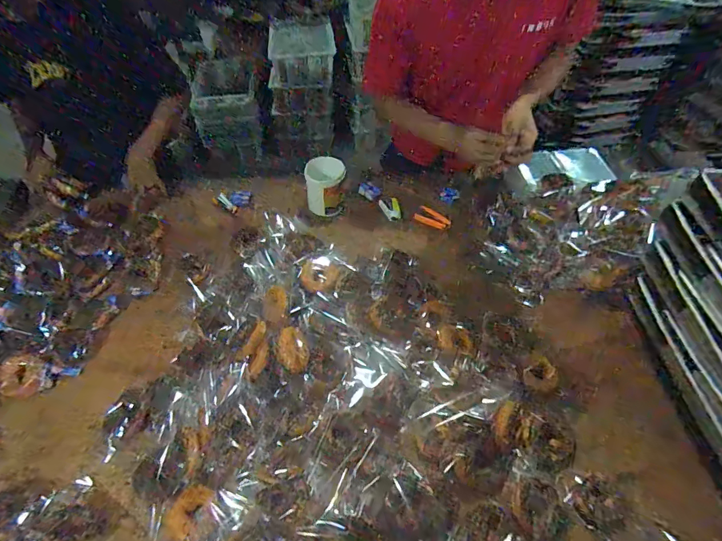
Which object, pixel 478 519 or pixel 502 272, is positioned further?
pixel 502 272

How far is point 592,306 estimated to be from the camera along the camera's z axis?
916mm

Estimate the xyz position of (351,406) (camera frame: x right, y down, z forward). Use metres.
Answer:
(-0.020, 0.260, 0.793)

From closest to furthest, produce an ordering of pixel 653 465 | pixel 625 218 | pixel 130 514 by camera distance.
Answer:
pixel 130 514, pixel 653 465, pixel 625 218

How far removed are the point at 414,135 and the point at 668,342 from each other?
0.741 m

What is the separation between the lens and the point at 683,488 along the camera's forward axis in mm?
721

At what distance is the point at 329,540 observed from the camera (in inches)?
26.90

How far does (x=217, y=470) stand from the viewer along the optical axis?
0.707 m

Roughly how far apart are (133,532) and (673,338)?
3.283ft

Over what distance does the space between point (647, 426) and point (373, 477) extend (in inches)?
19.85

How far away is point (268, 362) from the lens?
31.70 inches

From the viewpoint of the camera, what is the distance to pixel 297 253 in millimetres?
970

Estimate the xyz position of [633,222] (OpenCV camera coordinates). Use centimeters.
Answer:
(57.5, -10.2, 92.6)

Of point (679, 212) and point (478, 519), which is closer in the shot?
point (478, 519)

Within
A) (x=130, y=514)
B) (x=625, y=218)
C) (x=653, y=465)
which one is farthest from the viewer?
(x=625, y=218)

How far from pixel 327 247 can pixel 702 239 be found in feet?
2.333

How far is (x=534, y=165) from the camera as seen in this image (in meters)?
1.176

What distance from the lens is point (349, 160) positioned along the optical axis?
1113 millimetres

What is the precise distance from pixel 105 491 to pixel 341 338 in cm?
50.0

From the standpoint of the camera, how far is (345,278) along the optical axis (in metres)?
0.945

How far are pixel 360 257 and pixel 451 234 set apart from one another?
0.259 meters

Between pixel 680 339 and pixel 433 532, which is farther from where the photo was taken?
pixel 680 339

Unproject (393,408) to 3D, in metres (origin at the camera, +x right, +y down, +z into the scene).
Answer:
(0.059, 0.260, 0.785)
